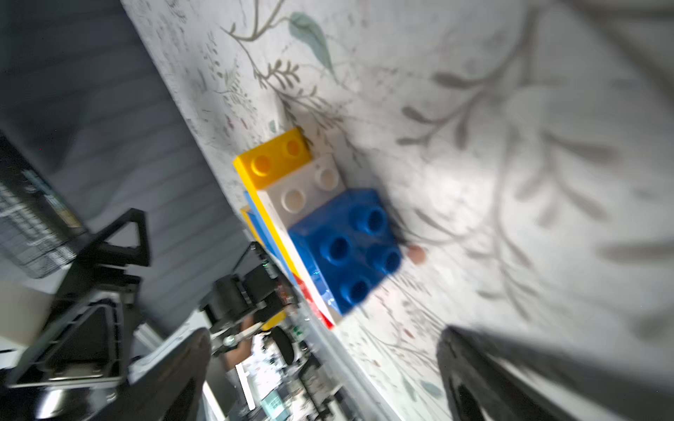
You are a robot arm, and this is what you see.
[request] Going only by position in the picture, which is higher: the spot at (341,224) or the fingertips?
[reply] the spot at (341,224)
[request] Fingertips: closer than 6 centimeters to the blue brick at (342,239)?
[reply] yes
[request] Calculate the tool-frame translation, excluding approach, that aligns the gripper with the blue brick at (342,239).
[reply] 0.5 centimeters to the right / 4.2 centimeters up
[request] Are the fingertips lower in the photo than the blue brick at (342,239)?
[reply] yes
